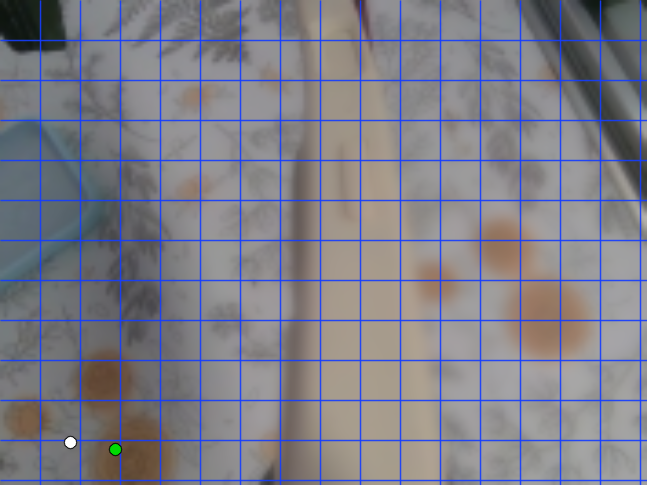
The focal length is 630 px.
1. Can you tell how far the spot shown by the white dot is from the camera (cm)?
Roughly 29.2cm.
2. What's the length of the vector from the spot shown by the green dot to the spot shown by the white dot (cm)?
They're about 2.2cm apart.
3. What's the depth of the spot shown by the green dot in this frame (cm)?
Maybe 29.0cm.
